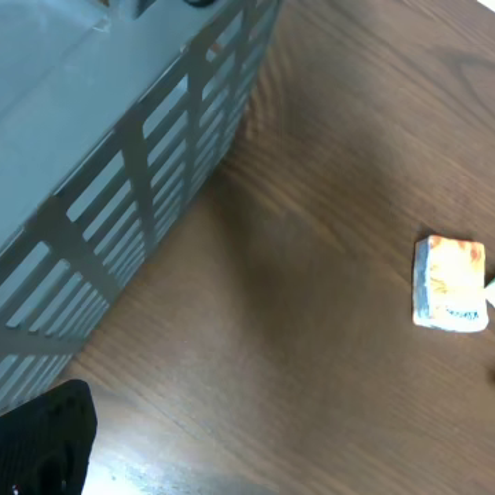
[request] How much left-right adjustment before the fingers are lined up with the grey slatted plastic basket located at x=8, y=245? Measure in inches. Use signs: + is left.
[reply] +2
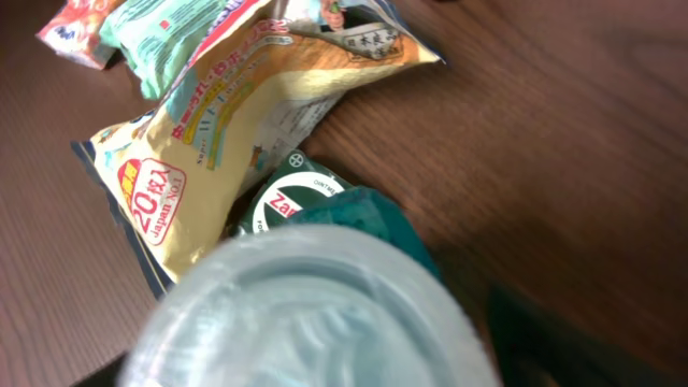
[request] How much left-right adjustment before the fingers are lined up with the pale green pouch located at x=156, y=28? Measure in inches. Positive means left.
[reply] +5
